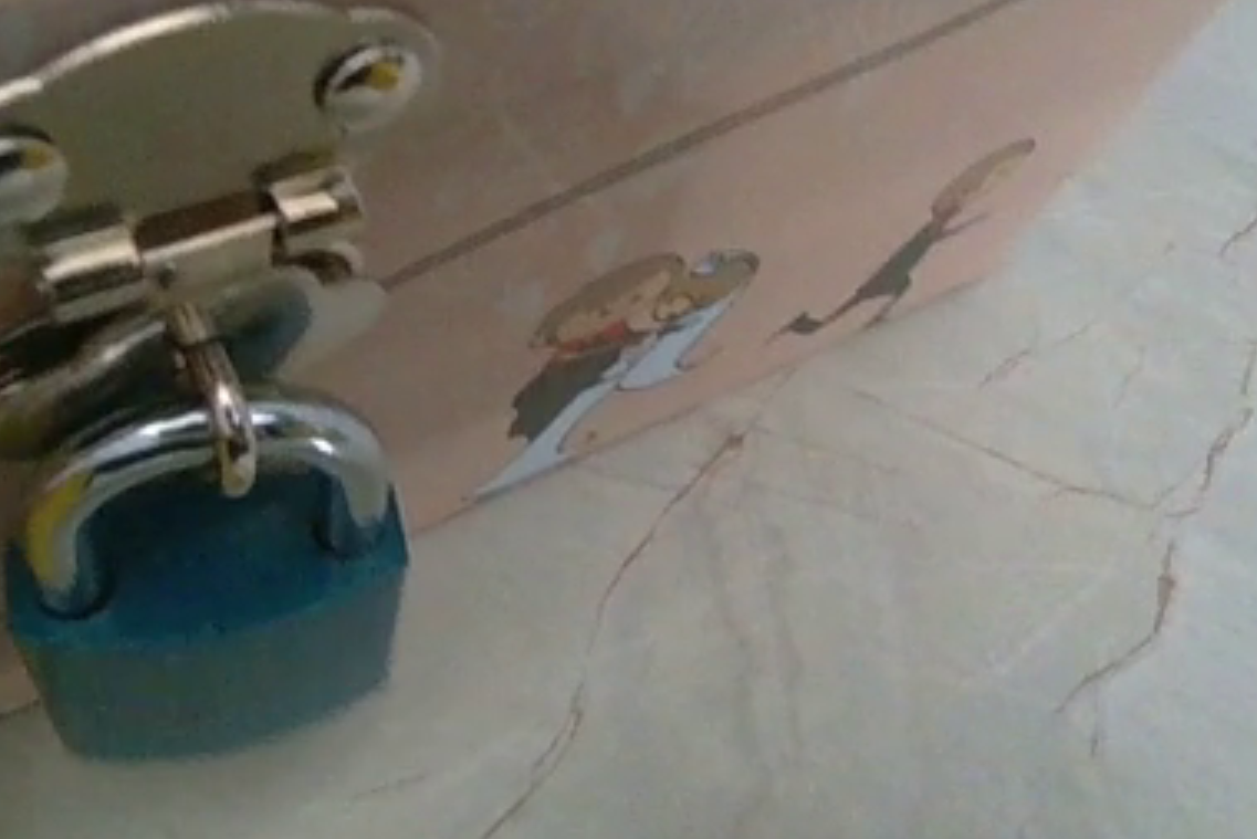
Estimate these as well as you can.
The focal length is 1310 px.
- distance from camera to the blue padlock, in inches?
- The blue padlock sits about 3 inches away.
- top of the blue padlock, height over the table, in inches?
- It reaches 2 inches.
